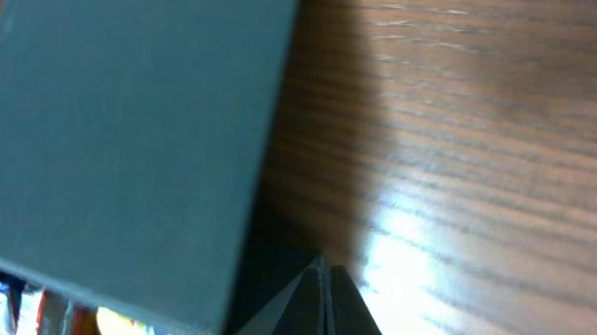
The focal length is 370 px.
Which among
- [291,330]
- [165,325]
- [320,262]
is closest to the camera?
[291,330]

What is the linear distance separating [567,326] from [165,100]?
181mm

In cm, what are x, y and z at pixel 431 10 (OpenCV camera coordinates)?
(5.1, -6.0, 13.8)

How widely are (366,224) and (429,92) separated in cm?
6.5

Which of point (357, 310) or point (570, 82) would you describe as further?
point (570, 82)

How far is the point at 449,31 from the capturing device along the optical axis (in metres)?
0.14

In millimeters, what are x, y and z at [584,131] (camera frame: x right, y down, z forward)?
(100, -13, 123)

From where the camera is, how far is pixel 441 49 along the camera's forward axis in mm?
139

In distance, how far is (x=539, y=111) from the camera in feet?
0.42

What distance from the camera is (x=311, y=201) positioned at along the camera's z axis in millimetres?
183

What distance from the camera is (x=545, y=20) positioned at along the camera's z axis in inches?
4.78

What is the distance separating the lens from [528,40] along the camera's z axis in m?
0.12

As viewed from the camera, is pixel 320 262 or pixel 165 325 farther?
pixel 320 262

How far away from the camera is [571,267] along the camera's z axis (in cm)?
13.5

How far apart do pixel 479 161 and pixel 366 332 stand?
0.10 m

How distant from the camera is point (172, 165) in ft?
0.45

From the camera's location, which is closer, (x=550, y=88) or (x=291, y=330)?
(x=291, y=330)

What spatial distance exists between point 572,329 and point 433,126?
0.314 feet

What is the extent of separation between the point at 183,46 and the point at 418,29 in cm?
9.4

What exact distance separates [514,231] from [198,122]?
0.13 metres

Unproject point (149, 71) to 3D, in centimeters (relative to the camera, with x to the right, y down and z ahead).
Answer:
(-6.2, -4.0, 15.8)

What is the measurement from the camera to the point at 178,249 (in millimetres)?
126

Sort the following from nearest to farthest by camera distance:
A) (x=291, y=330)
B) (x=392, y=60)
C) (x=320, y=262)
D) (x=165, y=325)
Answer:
(x=291, y=330)
(x=165, y=325)
(x=392, y=60)
(x=320, y=262)
